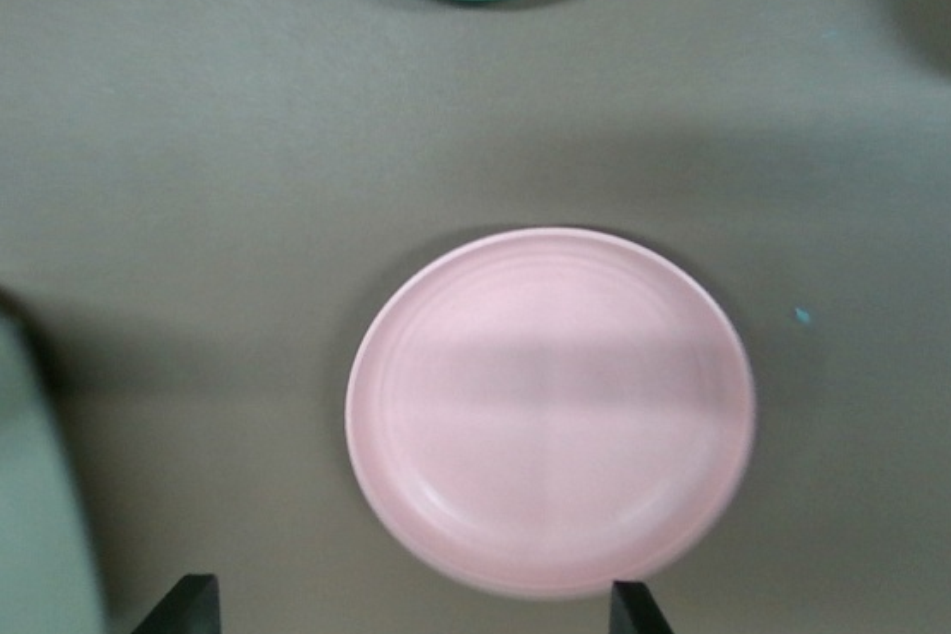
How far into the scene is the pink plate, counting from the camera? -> 13.8 inches
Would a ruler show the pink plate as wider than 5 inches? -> yep
